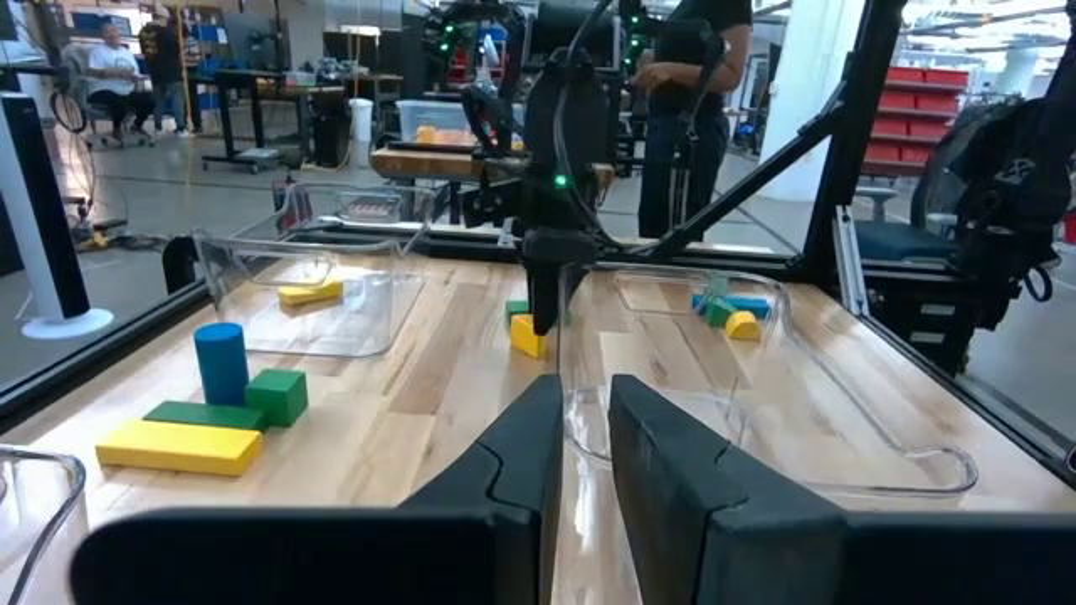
Q1. Moving at the same steady speed straight from the camera, which could the gripper reach first, the blue block @ x=219, y=336 or the yellow cube @ x=296, y=294?
A1. the blue block

Q2. Assuming identical actual sizes, which would cover more pixels: the blue block @ x=219, y=336 or the yellow cube @ x=296, y=294?
A2. the blue block

